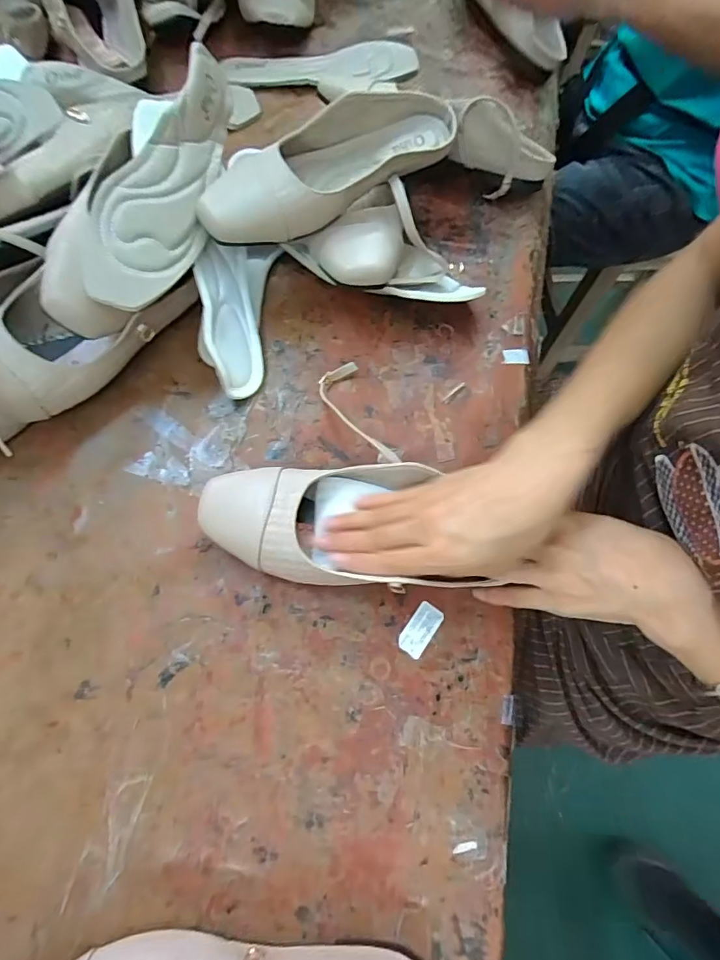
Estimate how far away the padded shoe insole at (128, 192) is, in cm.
38.5
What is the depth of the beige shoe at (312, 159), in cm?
41.1
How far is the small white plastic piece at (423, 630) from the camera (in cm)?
35.5
